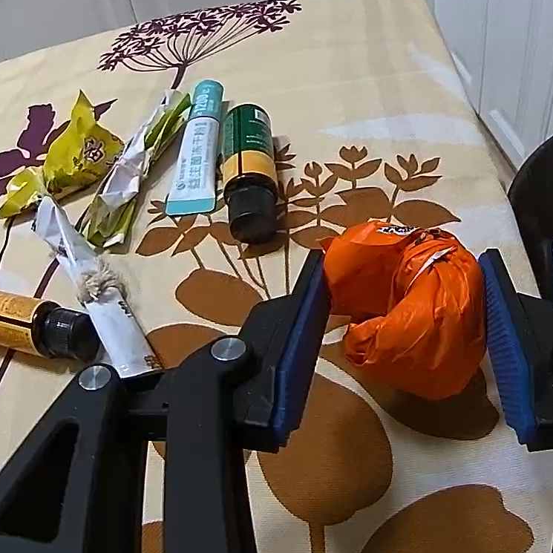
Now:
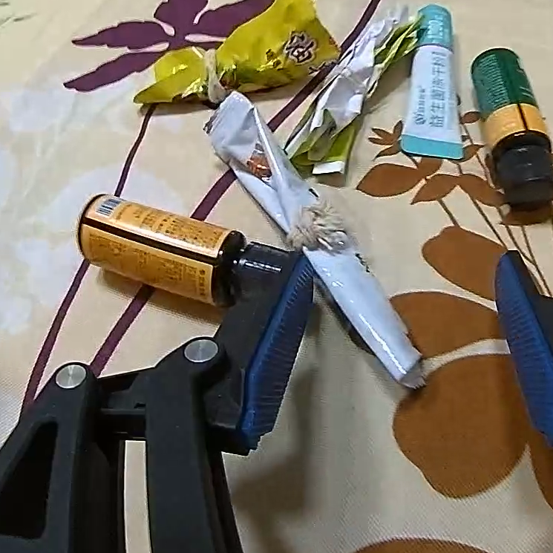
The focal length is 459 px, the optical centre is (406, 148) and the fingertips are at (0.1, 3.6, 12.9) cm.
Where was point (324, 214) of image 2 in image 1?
[95, 275]
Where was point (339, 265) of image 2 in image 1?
[102, 311]
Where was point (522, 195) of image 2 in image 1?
[245, 231]
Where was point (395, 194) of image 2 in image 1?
[161, 251]
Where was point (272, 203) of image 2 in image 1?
[72, 275]
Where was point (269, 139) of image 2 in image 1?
[65, 228]
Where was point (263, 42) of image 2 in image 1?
[70, 152]
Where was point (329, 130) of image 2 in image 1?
[108, 211]
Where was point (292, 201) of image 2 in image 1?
[78, 270]
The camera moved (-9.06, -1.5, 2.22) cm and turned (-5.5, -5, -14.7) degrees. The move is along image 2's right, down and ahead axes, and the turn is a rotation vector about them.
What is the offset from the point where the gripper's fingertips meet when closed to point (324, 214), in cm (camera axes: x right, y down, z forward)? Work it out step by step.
Match in image 1: (95, 275)
Lens distortion: too large to triangulate
Depth by eye ≈ 13.6 cm
Right of the camera = (x − centre x) × depth / focal length = (324 − 406) × 13.6 / 459 = -2.4 cm
Down from the camera = (y − centre y) × depth / focal length = (214 − 148) × 13.6 / 459 = 2.0 cm
From the fingertips = (right, down, depth) − fingertips = (-2.4, 2.0, 13.6) − (0.1, 3.6, 12.9) = (-2.5, -1.6, 0.7) cm
Between the fingers? maybe
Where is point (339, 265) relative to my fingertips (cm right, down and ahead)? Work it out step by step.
Match in image 1: (102, 311)
Lens distortion: too large to triangulate
Depth by eye ≈ 12.4 cm
Right of the camera = (x − centre x) × depth / focal length = (339 − 406) × 12.4 / 459 = -1.8 cm
Down from the camera = (y − centre y) × depth / focal length = (265 − 148) × 12.4 / 459 = 3.2 cm
From the fingertips = (right, down, depth) − fingertips = (-1.8, 3.2, 12.4) − (0.1, 3.6, 12.9) = (-1.9, -0.4, -0.5) cm
Between the fingers? yes
